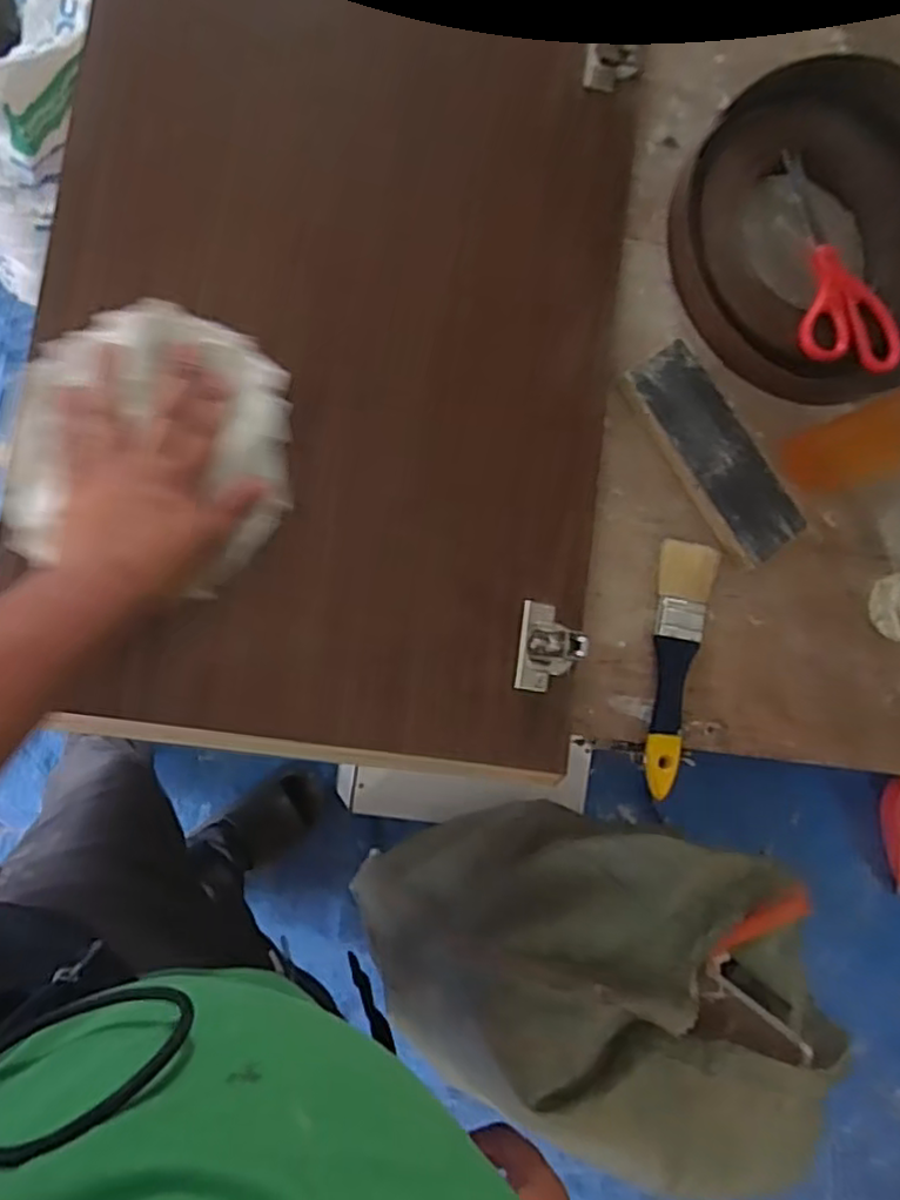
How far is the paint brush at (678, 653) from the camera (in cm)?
54.3
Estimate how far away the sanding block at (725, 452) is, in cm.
54.6
